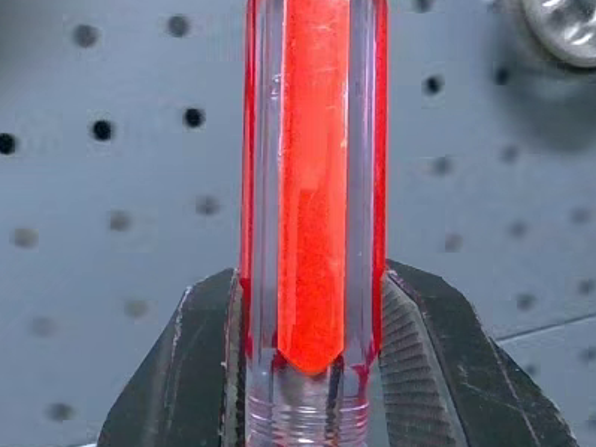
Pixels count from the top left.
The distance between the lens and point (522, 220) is 8.8in.
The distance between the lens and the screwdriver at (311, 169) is 3.5in.
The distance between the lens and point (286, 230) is 3.6in.
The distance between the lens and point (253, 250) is 3.7in.
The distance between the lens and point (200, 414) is 2.5in.
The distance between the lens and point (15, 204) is 6.9in.
